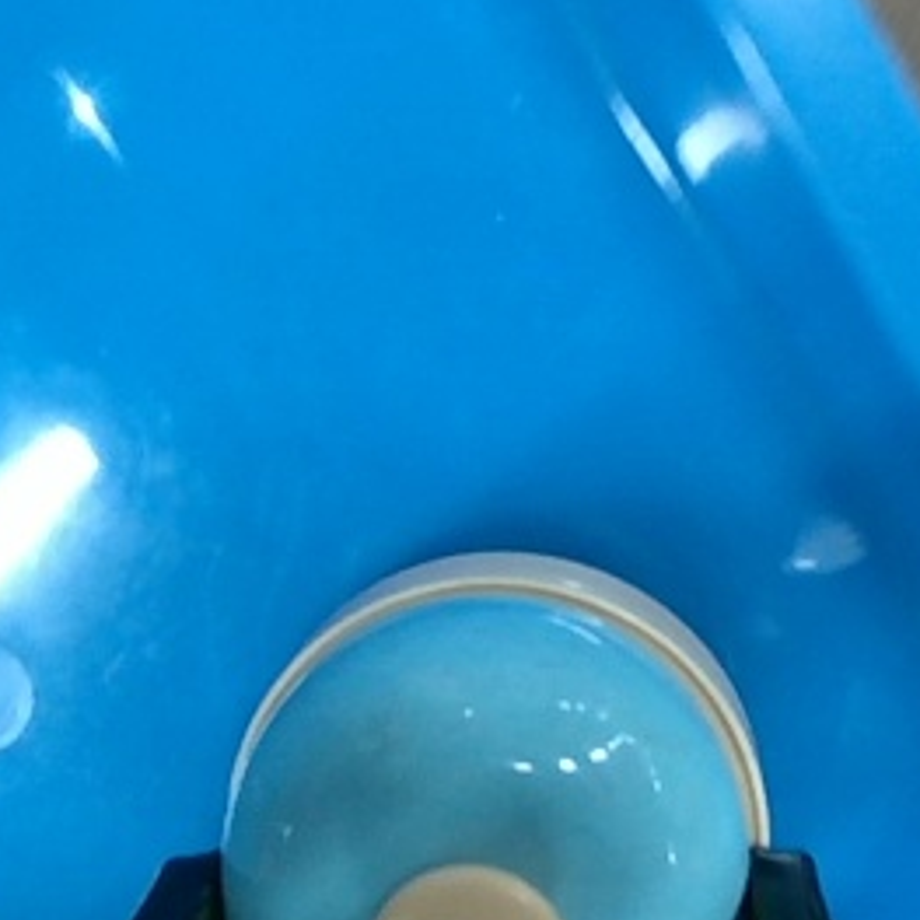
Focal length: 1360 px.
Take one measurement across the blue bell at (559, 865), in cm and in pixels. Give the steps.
Actual span ≈ 5.3 cm
Edge pixels: (233, 788), (737, 907)
Span in pixels = √((737 - 233)² + (907 - 788)²) = 518 px
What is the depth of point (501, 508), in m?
0.177
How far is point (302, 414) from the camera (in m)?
0.175
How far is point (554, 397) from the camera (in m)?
0.174
